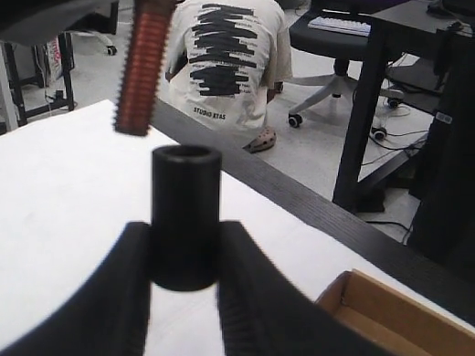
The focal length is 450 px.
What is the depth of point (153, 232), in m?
0.11
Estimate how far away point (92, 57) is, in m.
2.81
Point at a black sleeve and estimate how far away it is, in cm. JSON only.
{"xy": [184, 207], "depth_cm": 10.9}
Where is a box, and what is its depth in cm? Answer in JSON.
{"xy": [365, 310], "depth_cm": 41.4}
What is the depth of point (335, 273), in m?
0.46
